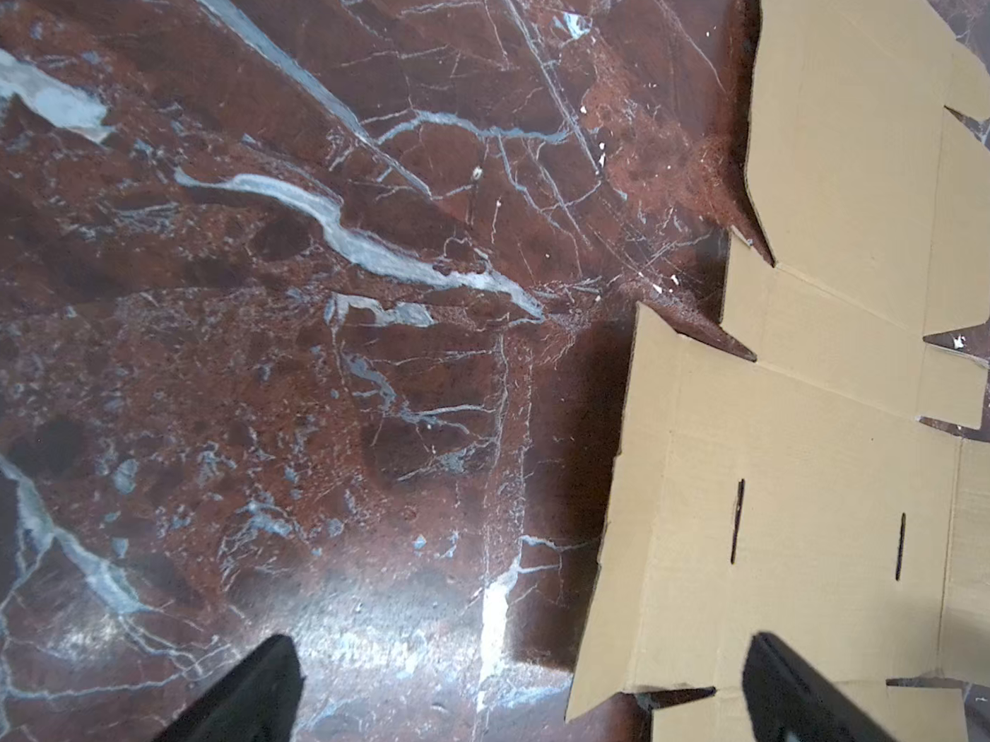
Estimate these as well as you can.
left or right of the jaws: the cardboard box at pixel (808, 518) Right
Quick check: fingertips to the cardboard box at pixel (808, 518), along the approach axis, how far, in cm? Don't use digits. Fourteen centimetres
